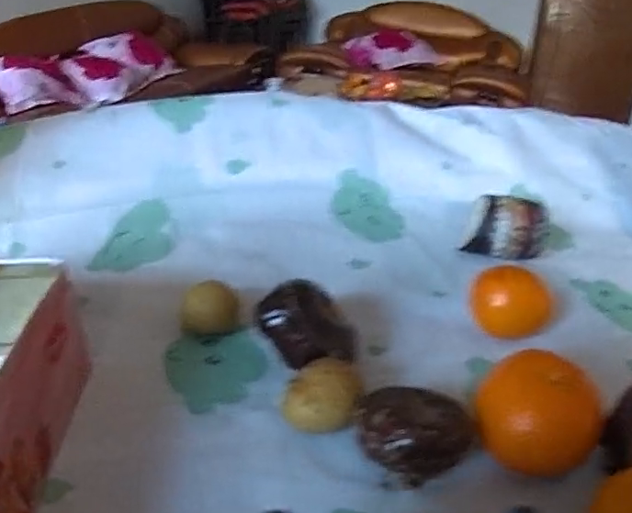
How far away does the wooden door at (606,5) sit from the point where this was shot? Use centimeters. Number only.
349.7
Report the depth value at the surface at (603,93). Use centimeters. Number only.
376.5
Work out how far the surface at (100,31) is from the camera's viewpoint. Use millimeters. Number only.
2845
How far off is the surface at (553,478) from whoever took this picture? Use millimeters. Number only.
172
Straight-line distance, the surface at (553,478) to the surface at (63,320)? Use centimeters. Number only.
18.8
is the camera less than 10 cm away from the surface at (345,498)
Nope
